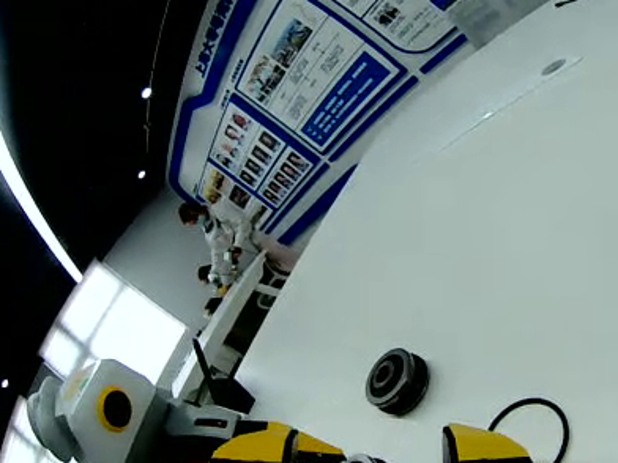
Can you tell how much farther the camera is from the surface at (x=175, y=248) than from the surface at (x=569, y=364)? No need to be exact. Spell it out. four hundred five centimetres
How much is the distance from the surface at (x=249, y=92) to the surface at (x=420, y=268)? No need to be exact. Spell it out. two hundred eighty-one centimetres
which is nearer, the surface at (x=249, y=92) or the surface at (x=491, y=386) the surface at (x=491, y=386)
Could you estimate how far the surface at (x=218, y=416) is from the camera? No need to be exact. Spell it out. nineteen centimetres
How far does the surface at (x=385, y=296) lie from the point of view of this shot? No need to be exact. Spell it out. thirty-one centimetres
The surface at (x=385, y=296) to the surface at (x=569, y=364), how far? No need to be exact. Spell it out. twenty-one centimetres
